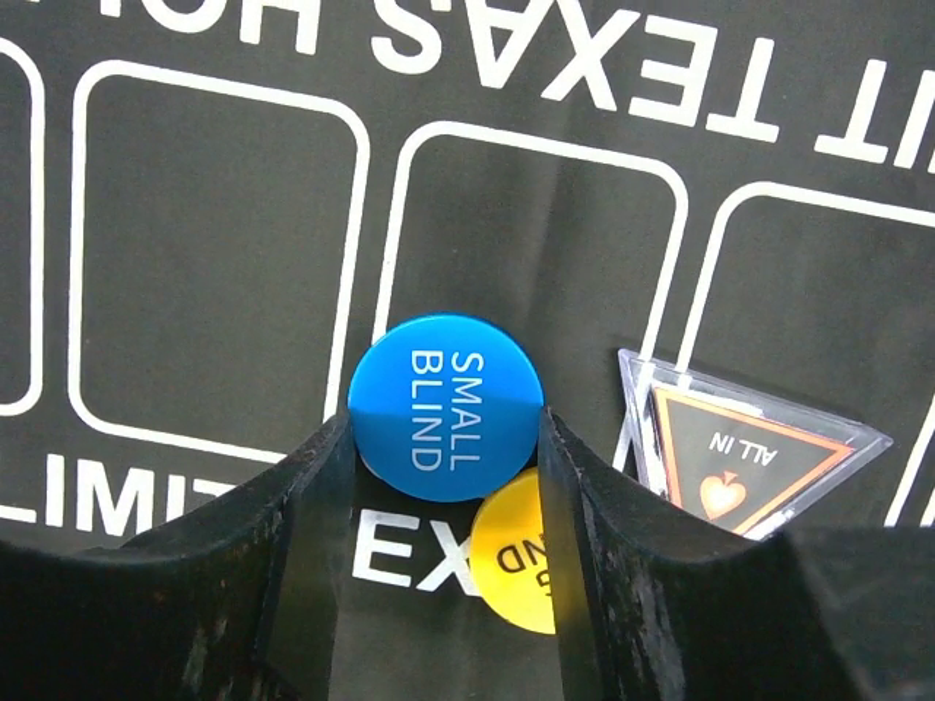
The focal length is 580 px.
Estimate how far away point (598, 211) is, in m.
0.140
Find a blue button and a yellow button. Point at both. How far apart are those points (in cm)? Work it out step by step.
Blue button: pixel (446, 397), depth ≈ 14.4 cm
Yellow button: pixel (507, 544), depth ≈ 15.5 cm
Offset across the image ≈ 4.3 cm
Depth offset = 15.5 − 14.4 = 1.1 cm
Total distance = √(offset across the image² + depth offset²) = √(4.3² + 1.1²) = 4.4 cm
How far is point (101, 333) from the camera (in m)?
0.148
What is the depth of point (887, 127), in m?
0.135
